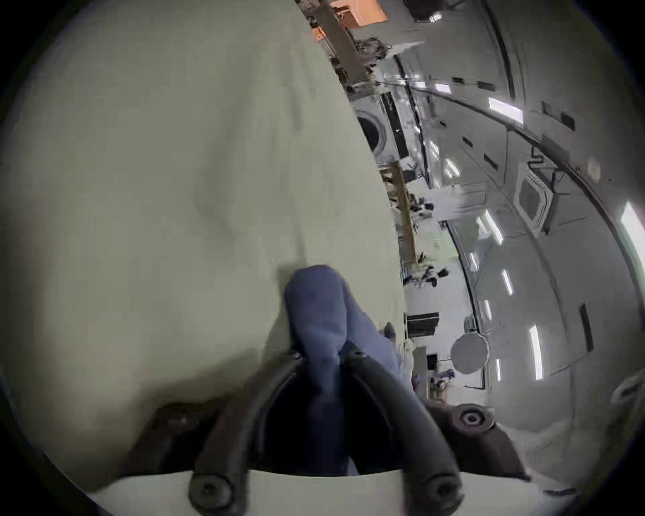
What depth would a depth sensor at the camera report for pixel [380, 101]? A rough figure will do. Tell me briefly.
Pixel [380, 101] is at a depth of 1032 millimetres.
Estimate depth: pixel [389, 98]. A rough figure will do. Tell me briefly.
Relative to the camera, pixel [389, 98] sits at a depth of 1007 millimetres.
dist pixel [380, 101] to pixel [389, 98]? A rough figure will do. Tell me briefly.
Pixel [380, 101] and pixel [389, 98] are 71 millimetres apart.
